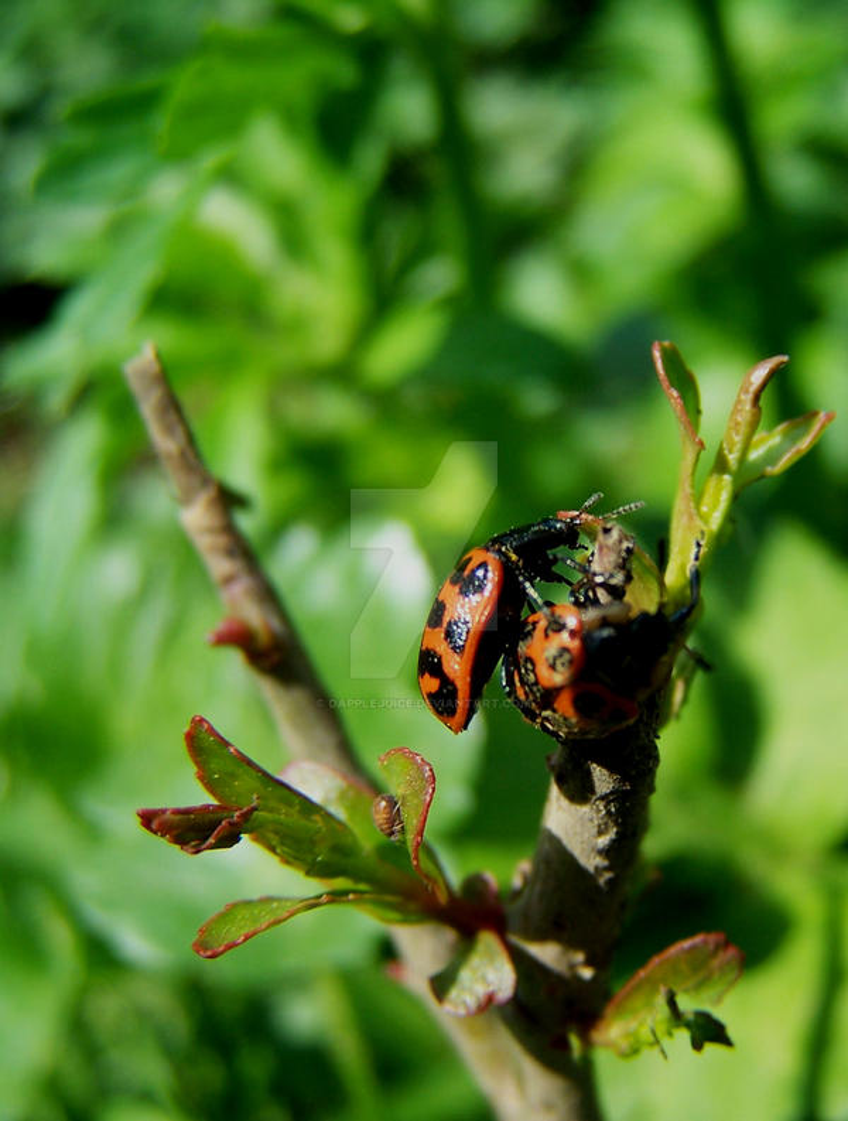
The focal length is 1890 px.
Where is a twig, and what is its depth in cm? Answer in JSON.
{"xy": [239, 577], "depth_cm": 6.2}
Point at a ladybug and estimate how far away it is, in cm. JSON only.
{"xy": [489, 609], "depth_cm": 6.0}
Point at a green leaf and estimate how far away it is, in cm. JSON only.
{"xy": [689, 461], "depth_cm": 4.8}
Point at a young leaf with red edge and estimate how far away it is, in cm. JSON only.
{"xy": [290, 819], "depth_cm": 5.0}
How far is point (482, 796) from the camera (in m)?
0.09
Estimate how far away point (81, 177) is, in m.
0.09
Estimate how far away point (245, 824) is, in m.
0.05
